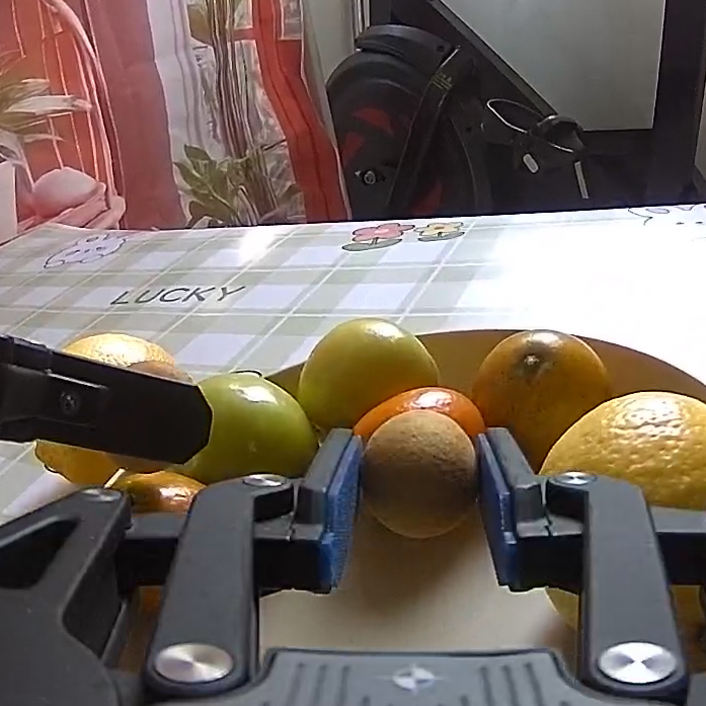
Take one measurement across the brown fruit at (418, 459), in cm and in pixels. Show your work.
Real size ≈ 2.4 cm
Edges: (416, 410), (422, 538)
Apparent size = sqrt((422 - 416)^2 + (538 - 410)^2) = 128 px
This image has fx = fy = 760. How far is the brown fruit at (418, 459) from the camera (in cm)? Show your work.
Depth = focal length * real size / apparent size = 760 * 2.4 / 128 = 14.2 cm
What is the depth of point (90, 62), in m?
0.81
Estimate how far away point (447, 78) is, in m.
1.15
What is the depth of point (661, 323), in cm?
30.6
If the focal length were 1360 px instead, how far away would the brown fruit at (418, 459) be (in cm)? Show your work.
Depth = focal length * real size / apparent size = 1360 * 2.4 / 128 = 25.5 cm
